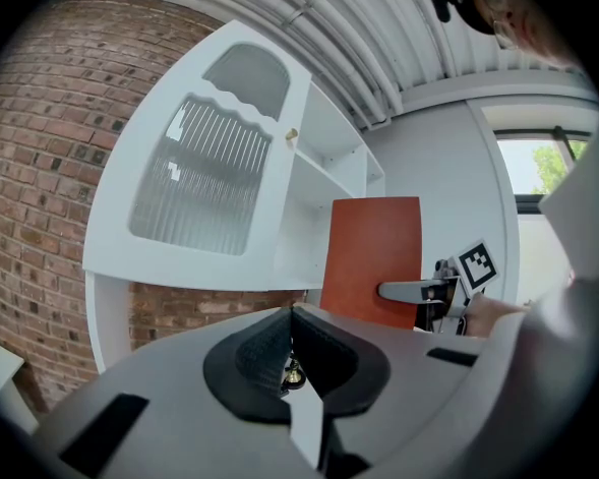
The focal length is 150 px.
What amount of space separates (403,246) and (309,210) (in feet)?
1.738

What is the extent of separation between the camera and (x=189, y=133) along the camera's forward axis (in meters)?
0.182

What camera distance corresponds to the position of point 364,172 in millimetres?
628

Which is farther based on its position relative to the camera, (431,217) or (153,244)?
(431,217)

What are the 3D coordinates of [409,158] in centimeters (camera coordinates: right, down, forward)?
(90.5, -66.1, 102.4)

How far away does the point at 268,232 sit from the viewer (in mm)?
281

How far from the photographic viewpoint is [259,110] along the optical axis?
0.252 meters

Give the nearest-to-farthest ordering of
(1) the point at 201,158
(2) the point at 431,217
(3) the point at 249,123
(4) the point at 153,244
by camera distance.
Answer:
(4) the point at 153,244
(1) the point at 201,158
(3) the point at 249,123
(2) the point at 431,217

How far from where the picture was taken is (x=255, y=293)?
0.614 meters

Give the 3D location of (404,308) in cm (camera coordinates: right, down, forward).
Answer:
(16.7, 11.0, 20.8)

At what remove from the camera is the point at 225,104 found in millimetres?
204

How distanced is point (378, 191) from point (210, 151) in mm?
912

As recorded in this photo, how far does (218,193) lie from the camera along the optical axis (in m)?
0.225

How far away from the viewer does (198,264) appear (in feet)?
0.666

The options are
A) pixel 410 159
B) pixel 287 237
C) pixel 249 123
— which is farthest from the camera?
pixel 410 159

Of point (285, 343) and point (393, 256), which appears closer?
point (285, 343)

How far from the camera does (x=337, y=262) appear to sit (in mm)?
280

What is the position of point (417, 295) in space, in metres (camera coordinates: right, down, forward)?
(0.173, 0.082, 0.188)

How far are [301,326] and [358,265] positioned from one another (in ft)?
0.638

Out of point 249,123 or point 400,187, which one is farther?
point 400,187

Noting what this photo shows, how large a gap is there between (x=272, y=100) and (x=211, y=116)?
152 millimetres

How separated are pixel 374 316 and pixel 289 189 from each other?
1.603 feet

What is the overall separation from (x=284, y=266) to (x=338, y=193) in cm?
36.0
